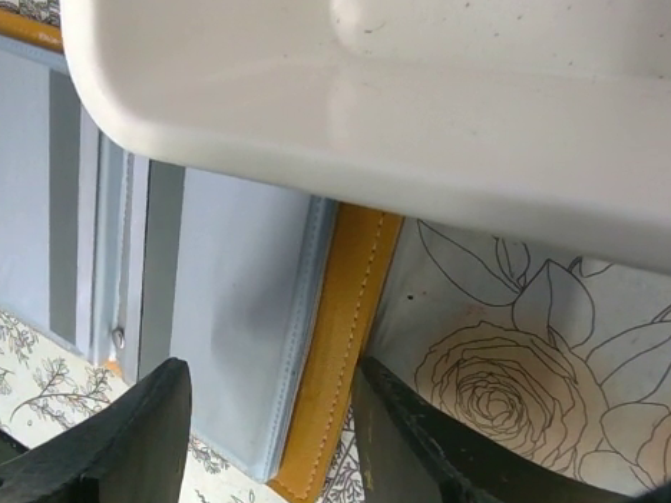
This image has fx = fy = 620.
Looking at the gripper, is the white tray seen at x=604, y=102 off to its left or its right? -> right
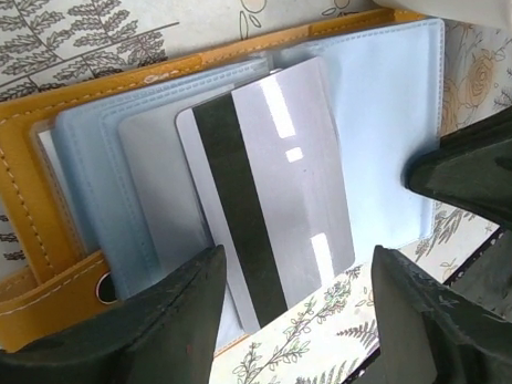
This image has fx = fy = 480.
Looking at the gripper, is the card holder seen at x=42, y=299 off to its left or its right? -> left
